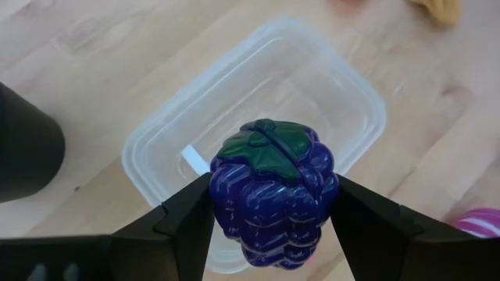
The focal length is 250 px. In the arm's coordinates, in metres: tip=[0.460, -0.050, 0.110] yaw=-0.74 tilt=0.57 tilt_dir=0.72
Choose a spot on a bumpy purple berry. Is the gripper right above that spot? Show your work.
Bumpy purple berry: pixel (273, 198)
Spot straight below the gripper: (275, 186)
Gap right in the picture ~ -0.007 m
Gap up in the picture ~ -0.005 m
Picture right, in the arm's axes = (cos(yaw), sin(yaw)) = (cos(-0.74), sin(-0.74)) = (0.738, -0.674)
Picture up, in the arm's axes = (-sin(yaw), cos(yaw)) = (0.674, 0.738)
Move = gap right * picture right + gap up * picture up = -0.007 * (0.738, -0.674) + (-0.005) * (0.674, 0.738) = (-0.009, 0.001) m
Goal = tip + move = (0.460, -0.050) + (-0.009, 0.001) = (0.451, -0.049) m
Length of the move = sqrt((-0.009)**2 + 0.001**2) = 0.009 m
Lined up (within 0.02 m)? 0.009 < 0.02, so yes
